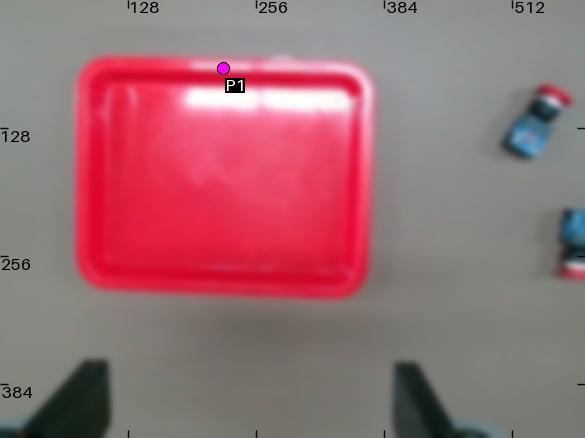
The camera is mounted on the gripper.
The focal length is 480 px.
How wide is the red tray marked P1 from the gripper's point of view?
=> I'd put it at 33.1 cm.
